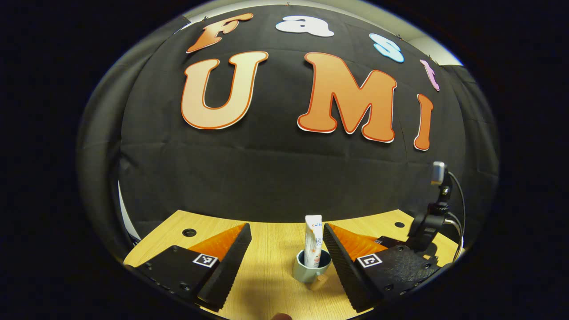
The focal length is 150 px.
camera range to point (303,210) (centimeters) = 48.4
farther from camera (point (379,114) vs point (266,254)) = point (379,114)
distance camera to point (386,117) (centimeters) = 39.6
